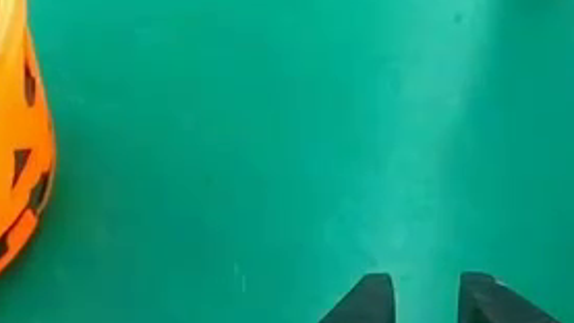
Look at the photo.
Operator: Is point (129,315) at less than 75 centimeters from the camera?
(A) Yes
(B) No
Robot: (A) Yes
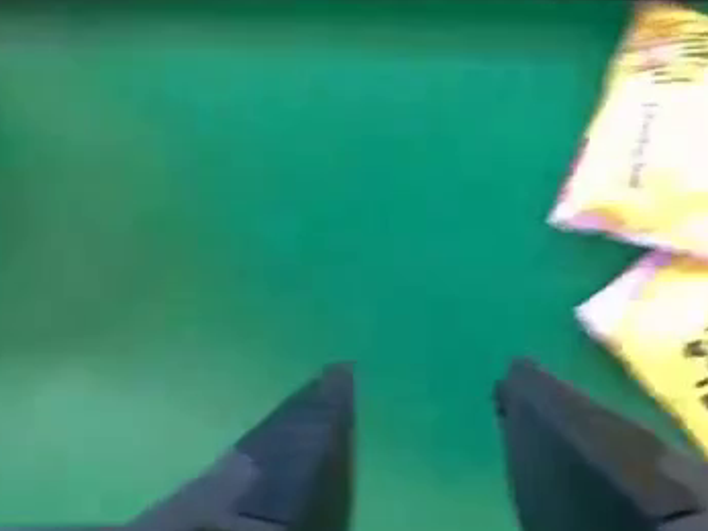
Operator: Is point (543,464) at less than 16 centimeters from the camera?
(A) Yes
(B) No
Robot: (A) Yes
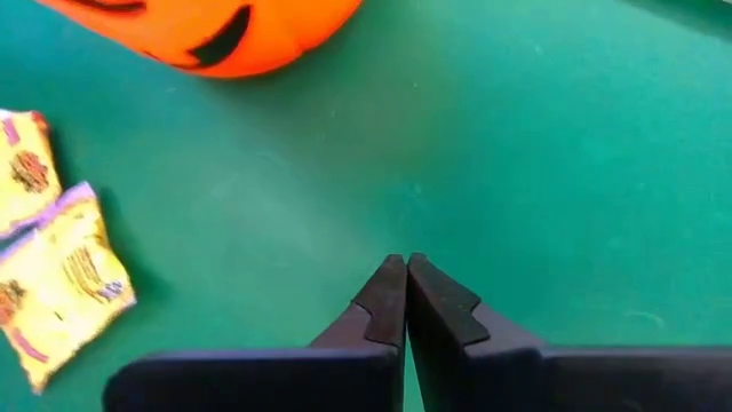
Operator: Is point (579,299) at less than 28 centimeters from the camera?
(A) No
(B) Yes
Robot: (B) Yes
